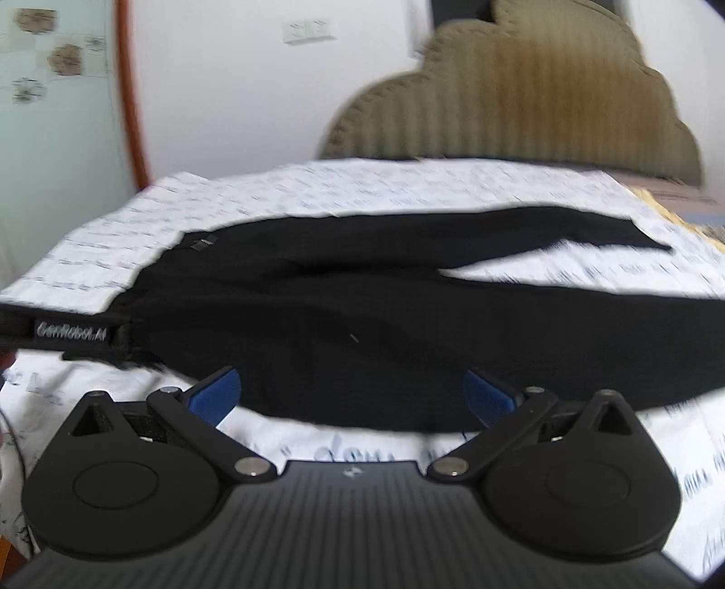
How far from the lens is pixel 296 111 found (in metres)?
1.123

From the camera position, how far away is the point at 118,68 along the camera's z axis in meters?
0.918

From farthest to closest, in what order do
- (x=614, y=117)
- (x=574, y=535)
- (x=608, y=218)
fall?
(x=614, y=117) > (x=608, y=218) > (x=574, y=535)

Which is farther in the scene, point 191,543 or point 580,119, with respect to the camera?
point 580,119

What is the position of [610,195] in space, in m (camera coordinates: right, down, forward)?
(0.584, -0.222, 0.598)

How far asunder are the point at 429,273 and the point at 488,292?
2.71 inches

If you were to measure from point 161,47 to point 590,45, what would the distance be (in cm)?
176.7

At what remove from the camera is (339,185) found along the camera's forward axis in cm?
64.7

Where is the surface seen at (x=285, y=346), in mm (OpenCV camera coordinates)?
(-50, 38, 228)

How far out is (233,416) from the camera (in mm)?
203

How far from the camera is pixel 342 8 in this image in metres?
0.927

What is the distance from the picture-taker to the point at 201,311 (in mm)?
264

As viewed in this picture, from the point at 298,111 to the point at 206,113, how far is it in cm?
37.7

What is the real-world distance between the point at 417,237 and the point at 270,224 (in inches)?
8.64

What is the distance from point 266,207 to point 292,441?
47.2 cm

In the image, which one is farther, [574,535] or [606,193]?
[606,193]

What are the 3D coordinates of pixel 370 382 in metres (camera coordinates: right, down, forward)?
(0.008, 0.057, 0.206)

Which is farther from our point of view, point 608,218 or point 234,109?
point 234,109

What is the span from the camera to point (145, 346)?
9.47 inches

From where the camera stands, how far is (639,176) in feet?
3.478

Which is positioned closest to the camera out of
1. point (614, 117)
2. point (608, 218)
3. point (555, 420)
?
point (555, 420)

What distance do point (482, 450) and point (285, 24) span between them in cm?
139.3

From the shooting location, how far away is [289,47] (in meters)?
1.001
